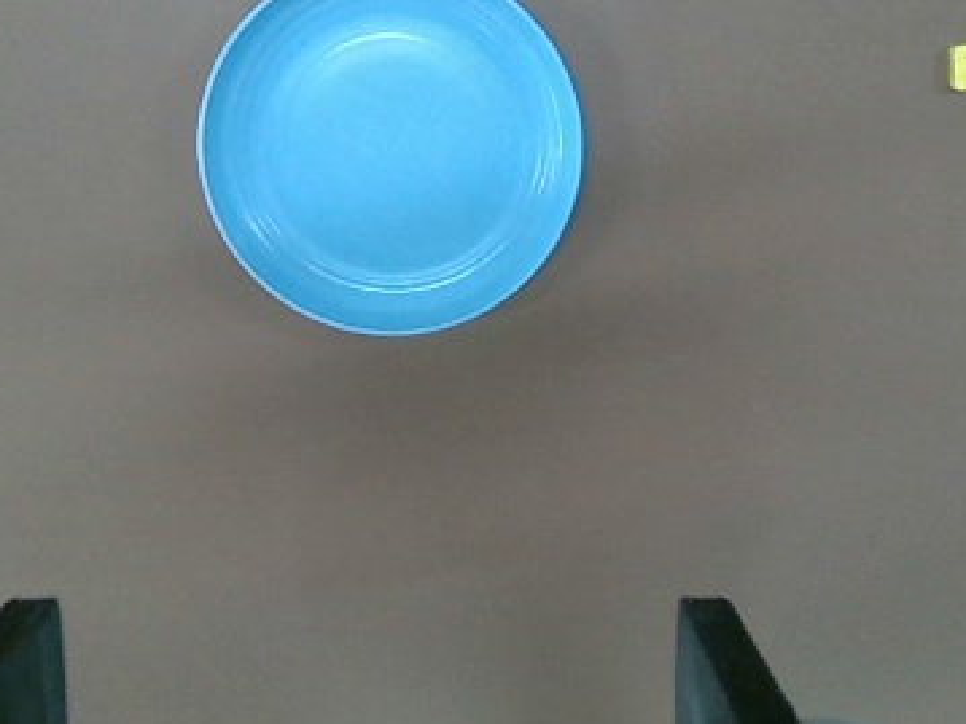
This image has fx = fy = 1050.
Q1. Tell the distance of the fingers tips to the blue plate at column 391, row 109. I need it in cm. Answer in a sentence.
A1. The blue plate is located 40.1 centimeters from the end effector's fingertips.

